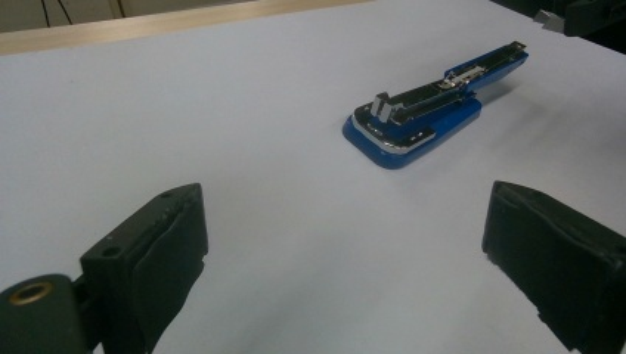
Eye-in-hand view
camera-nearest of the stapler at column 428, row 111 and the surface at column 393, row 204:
The surface at column 393, row 204.
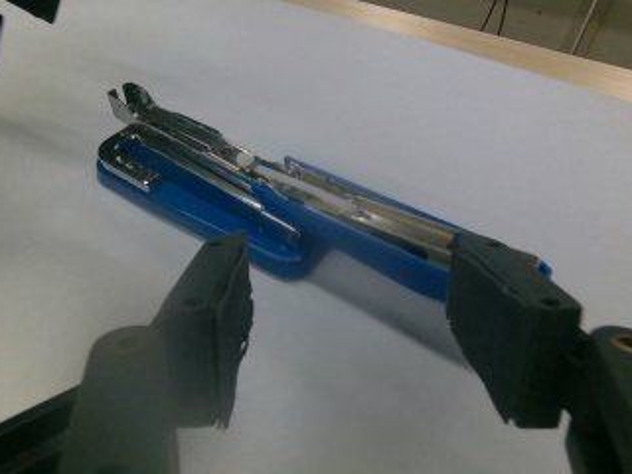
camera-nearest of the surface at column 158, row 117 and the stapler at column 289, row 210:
The stapler at column 289, row 210.
